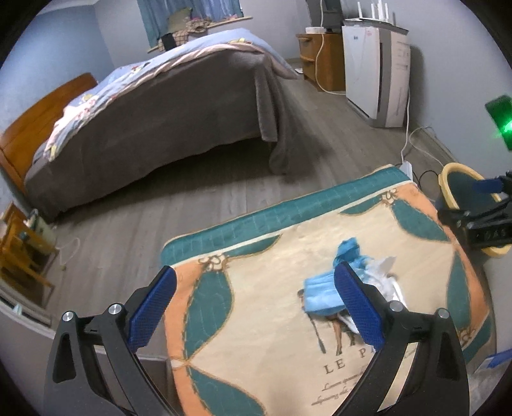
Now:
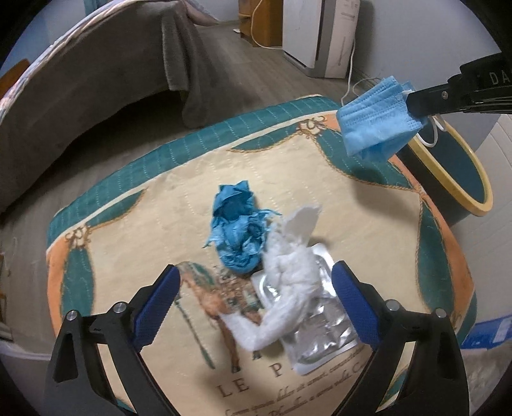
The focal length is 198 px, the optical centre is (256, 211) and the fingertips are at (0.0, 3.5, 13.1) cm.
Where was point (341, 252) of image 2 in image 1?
[403, 283]
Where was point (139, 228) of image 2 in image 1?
[276, 261]
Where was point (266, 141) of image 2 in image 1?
[362, 208]
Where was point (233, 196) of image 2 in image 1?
[352, 248]
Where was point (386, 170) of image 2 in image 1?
[434, 228]
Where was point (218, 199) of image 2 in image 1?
[342, 249]
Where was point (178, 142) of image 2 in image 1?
[301, 202]
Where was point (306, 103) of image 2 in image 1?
[383, 175]
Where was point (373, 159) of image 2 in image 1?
[427, 221]
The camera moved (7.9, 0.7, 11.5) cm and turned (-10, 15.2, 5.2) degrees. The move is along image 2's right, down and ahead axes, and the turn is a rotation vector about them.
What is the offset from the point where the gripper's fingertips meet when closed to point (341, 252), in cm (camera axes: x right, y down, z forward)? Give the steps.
Match in image 1: (403, 283)
Lens distortion: too large to triangulate
Depth ≈ 16.4 cm
Right of the camera ≈ 7.7 cm
Down from the camera ≈ 3.7 cm
From the fingertips = (right, down, depth) - fingertips = (7.7, 3.7, 16.4) - (0.0, 3.5, 13.1) = (7.7, 0.2, 3.3) cm
Would closing now pinch that exact spot? no
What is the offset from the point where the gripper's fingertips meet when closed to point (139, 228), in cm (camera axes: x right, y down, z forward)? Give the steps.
Match in image 1: (276, 261)
Lens distortion: too large to triangulate
Depth ≈ 17.9 cm
Right of the camera ≈ -12.2 cm
Down from the camera ≈ 1.7 cm
From the fingertips = (right, down, depth) - fingertips = (-12.2, 1.7, 17.9) - (0.0, 3.5, 13.1) = (-12.2, -1.8, 4.8) cm
Would closing now pinch that exact spot? no
